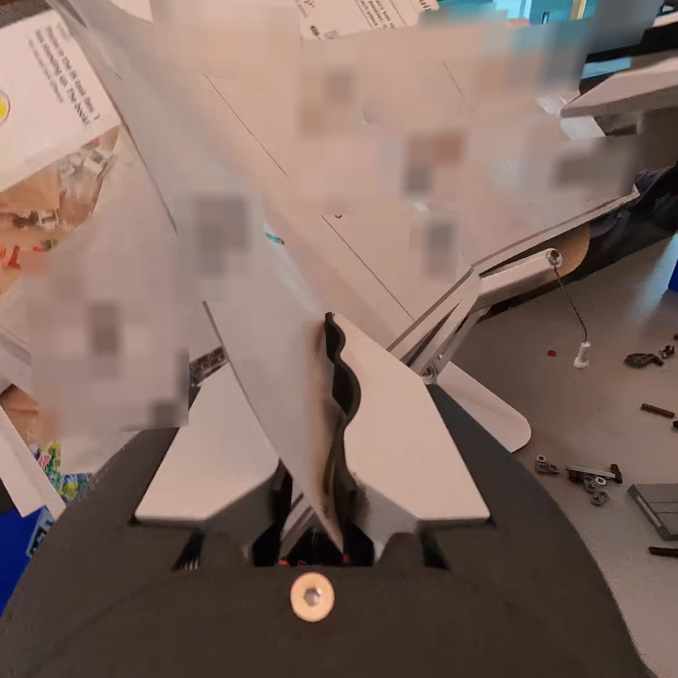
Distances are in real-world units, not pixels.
Q1. Point (192, 455) from point (554, 370), distance?
A1. Best guess: 44.3 centimetres.

Q2. What is the Euclidean distance between point (673, 240) and point (128, 151)?
A2. Best guess: 80.7 centimetres.

Q3. What's the depth to point (375, 29)?
A3. Estimated at 28.7 centimetres.

Q4. Which one is farther, camera-wise: point (279, 228) or point (406, 480)?
A4. That's point (279, 228).

